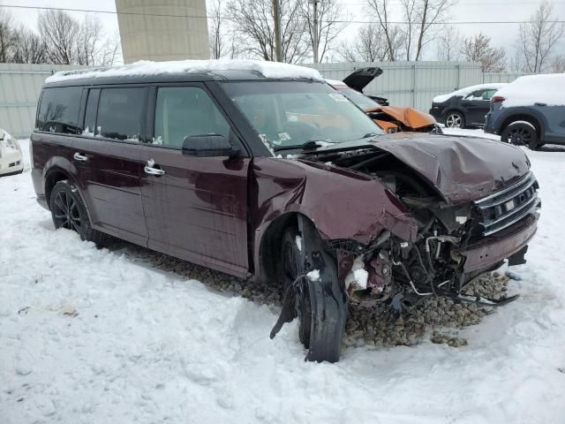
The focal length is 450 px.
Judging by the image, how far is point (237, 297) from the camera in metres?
3.66

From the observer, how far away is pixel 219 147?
3113 mm

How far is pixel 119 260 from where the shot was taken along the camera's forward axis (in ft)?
15.0

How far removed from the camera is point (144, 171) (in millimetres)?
3871

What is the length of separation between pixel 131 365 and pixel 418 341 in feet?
6.26

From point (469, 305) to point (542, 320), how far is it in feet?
1.82

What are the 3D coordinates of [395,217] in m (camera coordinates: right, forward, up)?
(0.62, 2.49, -0.03)

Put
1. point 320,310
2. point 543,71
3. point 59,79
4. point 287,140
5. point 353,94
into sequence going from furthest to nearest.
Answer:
point 543,71
point 353,94
point 59,79
point 287,140
point 320,310

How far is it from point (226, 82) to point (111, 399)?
2314mm

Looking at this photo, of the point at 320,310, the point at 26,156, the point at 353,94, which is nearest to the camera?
the point at 320,310

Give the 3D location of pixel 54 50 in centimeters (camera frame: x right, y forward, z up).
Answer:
(-2120, 4219, 1497)

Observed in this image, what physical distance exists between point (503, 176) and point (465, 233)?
0.54m

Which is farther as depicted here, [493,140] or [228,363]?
[493,140]

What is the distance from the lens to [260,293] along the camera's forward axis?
387 cm

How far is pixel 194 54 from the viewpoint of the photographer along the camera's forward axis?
82.3ft

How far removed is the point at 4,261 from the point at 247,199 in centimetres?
304

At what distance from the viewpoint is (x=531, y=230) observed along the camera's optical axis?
3152 mm

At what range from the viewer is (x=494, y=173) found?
113 inches

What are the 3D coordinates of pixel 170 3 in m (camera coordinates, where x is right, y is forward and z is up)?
(-5.77, 23.45, 10.74)

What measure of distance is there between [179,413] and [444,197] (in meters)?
1.88

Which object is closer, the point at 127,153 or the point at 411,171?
the point at 411,171

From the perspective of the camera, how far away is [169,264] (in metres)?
4.57
